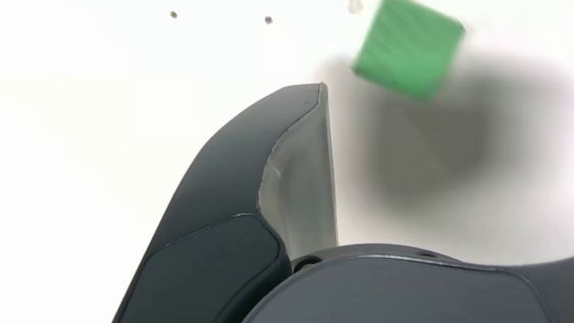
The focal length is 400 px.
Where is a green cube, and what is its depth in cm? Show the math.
Location: (408, 46)
Edge pixels: (390, 89), (427, 7)
Apparent span = √((427 - 390)² + (89 - 7)²) = 90 px
Real span ≈ 4.1 cm
Depth = focal length × real span / apparent span = 400 × 4.1 / 90 = 18.2 cm
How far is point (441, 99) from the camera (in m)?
0.229
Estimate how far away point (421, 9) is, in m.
0.179
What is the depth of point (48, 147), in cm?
28.2
